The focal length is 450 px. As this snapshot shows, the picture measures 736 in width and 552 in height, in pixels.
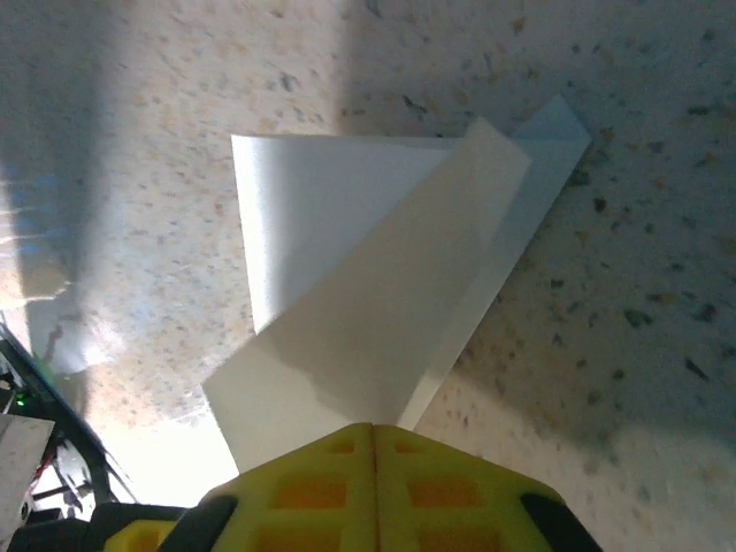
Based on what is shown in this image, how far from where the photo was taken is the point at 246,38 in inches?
4.77

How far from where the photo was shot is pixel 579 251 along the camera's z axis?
0.270 ft

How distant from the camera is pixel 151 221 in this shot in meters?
0.182

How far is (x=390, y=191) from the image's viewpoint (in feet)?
0.321

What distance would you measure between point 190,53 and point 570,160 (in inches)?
4.68

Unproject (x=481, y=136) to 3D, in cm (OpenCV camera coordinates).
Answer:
(2.1, -2.8, 8.6)

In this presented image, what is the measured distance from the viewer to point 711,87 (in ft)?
0.213

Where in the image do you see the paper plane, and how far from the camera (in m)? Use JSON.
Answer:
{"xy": [368, 299], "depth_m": 0.104}

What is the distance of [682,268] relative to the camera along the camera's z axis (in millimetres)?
73

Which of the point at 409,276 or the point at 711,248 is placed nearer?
the point at 711,248

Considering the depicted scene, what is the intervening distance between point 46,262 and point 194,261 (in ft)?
0.595

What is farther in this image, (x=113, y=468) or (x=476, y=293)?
(x=113, y=468)

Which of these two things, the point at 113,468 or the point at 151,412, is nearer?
the point at 151,412

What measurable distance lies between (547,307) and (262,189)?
0.079 metres

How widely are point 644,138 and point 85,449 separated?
1.275 feet

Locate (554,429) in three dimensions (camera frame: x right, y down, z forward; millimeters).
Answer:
(39, 32, 95)

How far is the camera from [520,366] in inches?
3.77

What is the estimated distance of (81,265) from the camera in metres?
0.246
